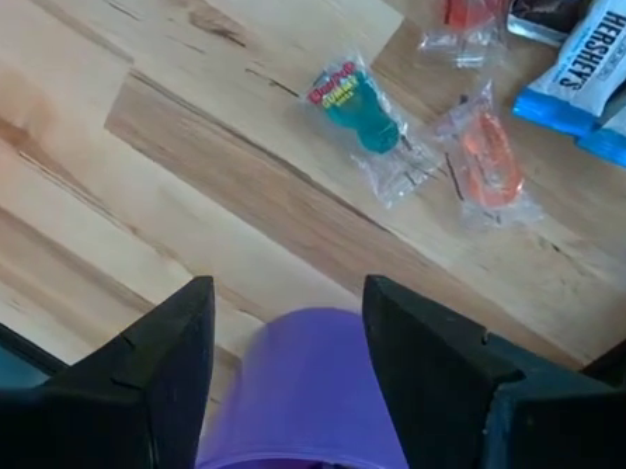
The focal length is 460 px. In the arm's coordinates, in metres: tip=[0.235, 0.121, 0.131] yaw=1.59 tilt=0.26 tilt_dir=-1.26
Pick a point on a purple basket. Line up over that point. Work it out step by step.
Purple basket: at (308, 384)
Going straight down, the gripper lands at: (342, 139)
Error right in the image ≈ -0.002 m
Error up in the image ≈ -0.098 m
Image right, in the arm's axes = (cos(yaw), sin(yaw)) = (cos(1.59), sin(1.59)) = (-0.019, 1.000)
Image up, in the arm's axes = (-sin(yaw), cos(yaw)) = (-1.000, -0.019)
Move = error right × image right + error up × image up = -0.002 × (-0.019, 1.000) + (-0.098) × (-1.000, -0.019) = (0.098, 0.000) m
Goal = tip + move = (0.235, 0.121) + (0.098, 0.000) = (0.333, 0.121) m
Distance to move = √(0.098² + 0.000²) = 0.098 m
Lined up to begin with (within 0.02 m)? 0.098 ≥ 0.02, so no
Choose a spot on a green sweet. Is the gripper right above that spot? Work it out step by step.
Green sweet: at (365, 118)
Going straight down, the gripper lands at: (342, 139)
Error right in the image ≈ 0.011 m
Error up in the image ≈ 0.014 m
Image right, in the arm's axes = (cos(yaw), sin(yaw)) = (cos(1.59), sin(1.59)) = (-0.019, 1.000)
Image up, in the arm's axes = (-sin(yaw), cos(yaw)) = (-1.000, -0.019)
Move = error right × image right + error up × image up = 0.011 × (-0.019, 1.000) + 0.014 × (-1.000, -0.019) = (-0.014, 0.011) m
Goal = tip + move = (0.235, 0.121) + (-0.014, 0.011) = (0.221, 0.132) m
Distance to move = √((-0.014)² + 0.011²) = 0.018 m
Lined up (within 0.02 m)? 0.018 < 0.02, so yes
